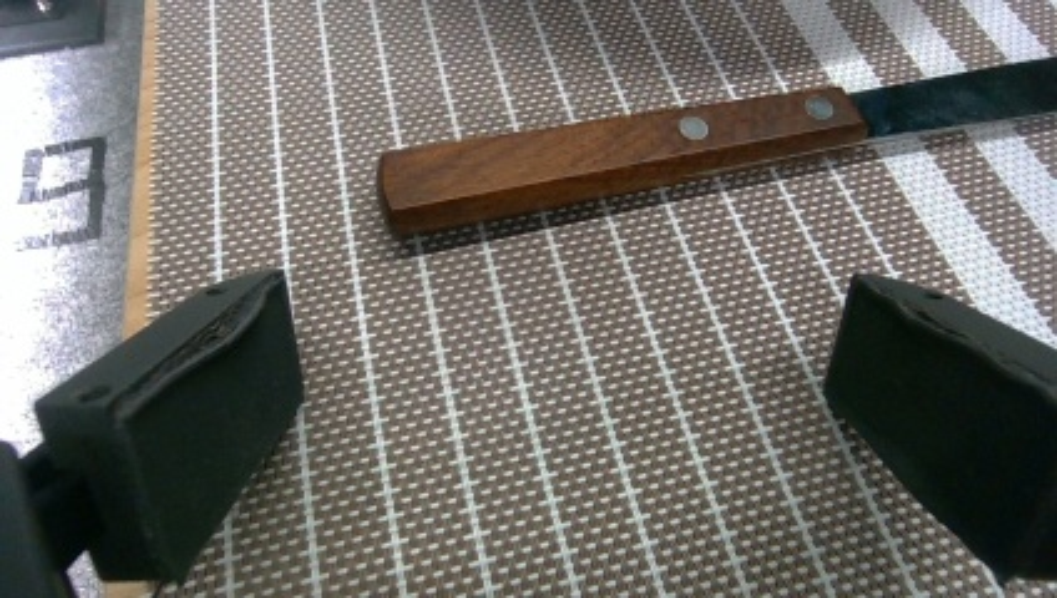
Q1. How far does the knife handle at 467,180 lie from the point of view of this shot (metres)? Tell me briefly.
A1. From where the picture was taken, the knife handle at 467,180 is about 0.099 metres away.

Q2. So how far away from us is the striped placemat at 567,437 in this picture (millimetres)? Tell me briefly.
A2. Relative to the camera, the striped placemat at 567,437 sits at a depth of 92 millimetres.

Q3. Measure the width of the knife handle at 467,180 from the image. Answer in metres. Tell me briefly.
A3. The physical width of the knife handle at 467,180 comes out to 0.015 metres.

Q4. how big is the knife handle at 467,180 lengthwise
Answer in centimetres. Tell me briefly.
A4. Tip to tip, the knife handle at 467,180 measures about 9.9 centimetres.

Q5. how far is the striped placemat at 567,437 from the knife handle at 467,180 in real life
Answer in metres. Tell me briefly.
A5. distance from the knife handle at 467,180 to the striped placemat at 567,437 is roughly 0.049 metres

